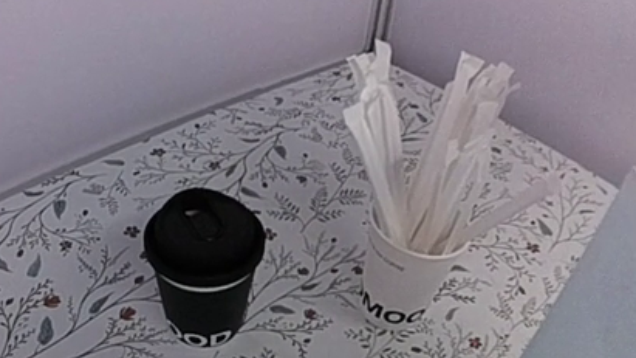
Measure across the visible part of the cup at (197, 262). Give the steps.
True span ~ 11.9 cm
Edge pixels: (177, 335), (217, 193)
Apparent span = sqrt((217 - 177)**2 + (335 - 193)**2) = 148 px
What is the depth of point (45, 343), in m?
0.43
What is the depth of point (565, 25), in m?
0.68
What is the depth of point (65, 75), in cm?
57.8
